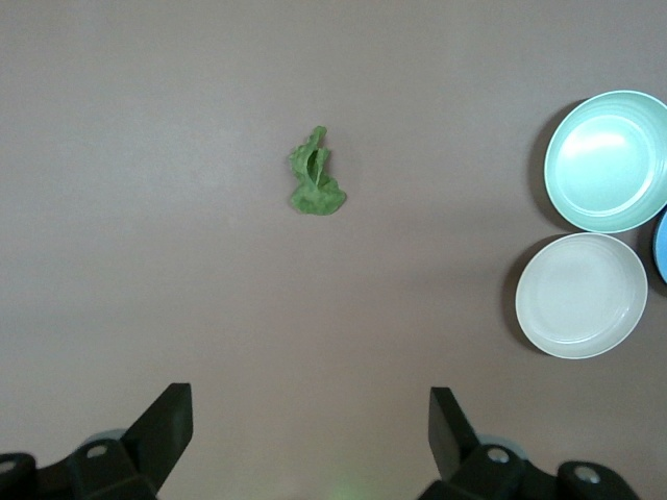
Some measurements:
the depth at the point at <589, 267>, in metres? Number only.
0.613
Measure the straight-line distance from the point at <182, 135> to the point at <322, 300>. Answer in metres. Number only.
0.321
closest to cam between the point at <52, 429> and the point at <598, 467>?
point at <598, 467>
